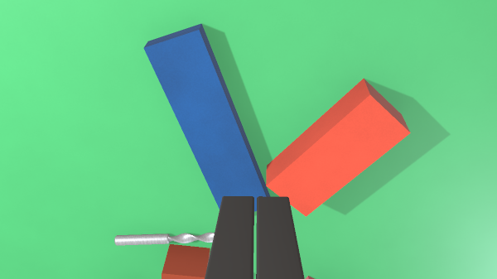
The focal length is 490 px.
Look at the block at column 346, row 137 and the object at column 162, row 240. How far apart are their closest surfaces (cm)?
5.3
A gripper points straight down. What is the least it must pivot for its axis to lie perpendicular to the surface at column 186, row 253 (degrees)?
90
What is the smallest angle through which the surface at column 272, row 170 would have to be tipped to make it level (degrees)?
90
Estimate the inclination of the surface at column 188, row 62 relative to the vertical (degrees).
90
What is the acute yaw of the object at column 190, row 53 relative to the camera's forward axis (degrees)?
24
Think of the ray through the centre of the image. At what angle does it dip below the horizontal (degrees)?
60
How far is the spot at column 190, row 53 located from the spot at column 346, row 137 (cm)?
9.5
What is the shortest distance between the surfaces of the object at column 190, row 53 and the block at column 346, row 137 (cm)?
0.5
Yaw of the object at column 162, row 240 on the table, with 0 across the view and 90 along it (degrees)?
4
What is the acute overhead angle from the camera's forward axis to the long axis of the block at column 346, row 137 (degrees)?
37
